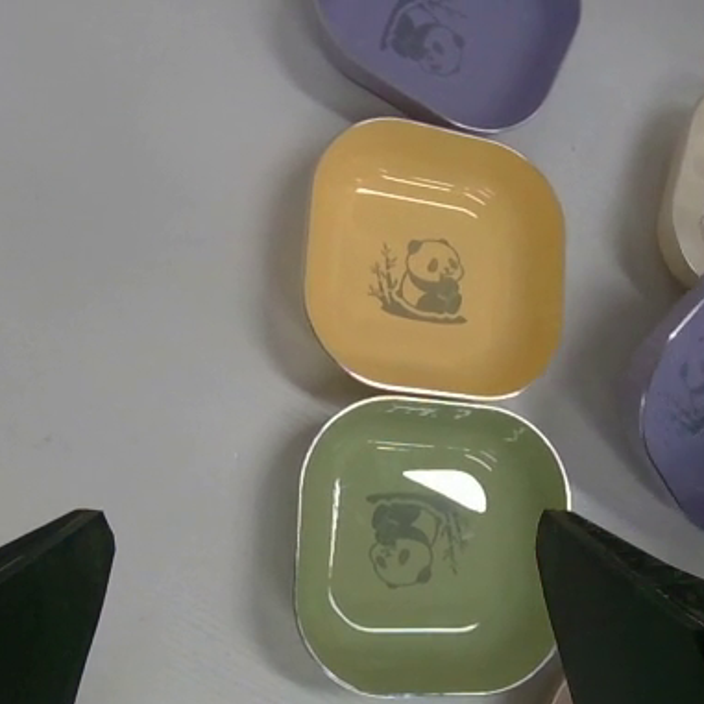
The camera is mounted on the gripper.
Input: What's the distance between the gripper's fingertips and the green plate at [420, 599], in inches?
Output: approximately 9.5 in
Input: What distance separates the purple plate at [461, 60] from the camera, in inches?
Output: approximately 16.5 in
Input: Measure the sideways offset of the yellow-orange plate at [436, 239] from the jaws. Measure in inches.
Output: right: 2.2 in
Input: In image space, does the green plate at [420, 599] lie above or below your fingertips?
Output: below
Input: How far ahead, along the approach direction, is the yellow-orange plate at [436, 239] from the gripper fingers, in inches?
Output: approximately 10.3 in
